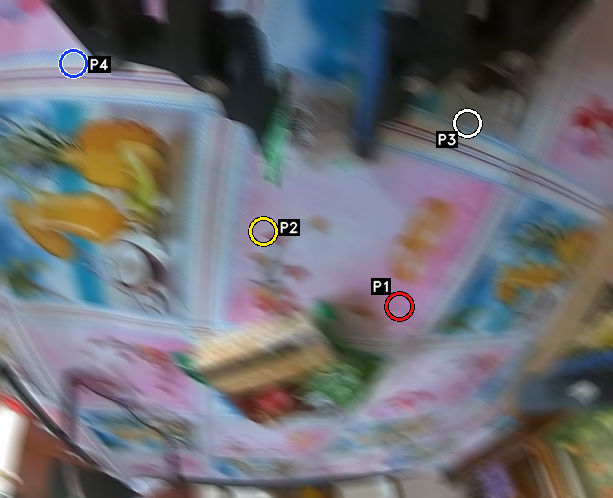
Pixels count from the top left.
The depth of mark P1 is 0.199m.
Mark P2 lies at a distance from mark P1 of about 0.100m.
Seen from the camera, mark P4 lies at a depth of 0.093m.
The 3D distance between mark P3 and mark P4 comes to 0.173m.
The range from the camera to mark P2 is 0.155m.
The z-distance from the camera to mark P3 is 0.129m.
